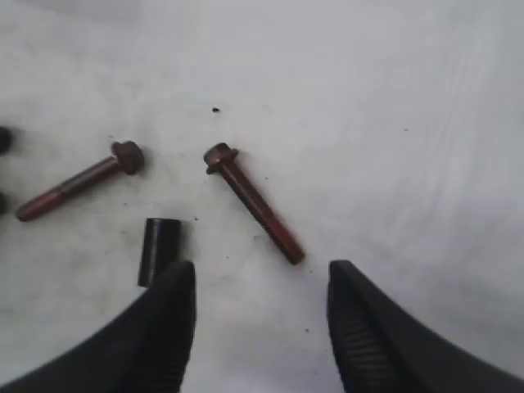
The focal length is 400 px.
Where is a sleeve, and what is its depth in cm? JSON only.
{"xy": [156, 251], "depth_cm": 19.8}
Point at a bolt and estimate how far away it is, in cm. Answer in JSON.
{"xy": [255, 202], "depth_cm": 20.3}
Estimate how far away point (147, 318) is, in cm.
8.4
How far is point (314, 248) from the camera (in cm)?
20.3
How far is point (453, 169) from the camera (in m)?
0.204
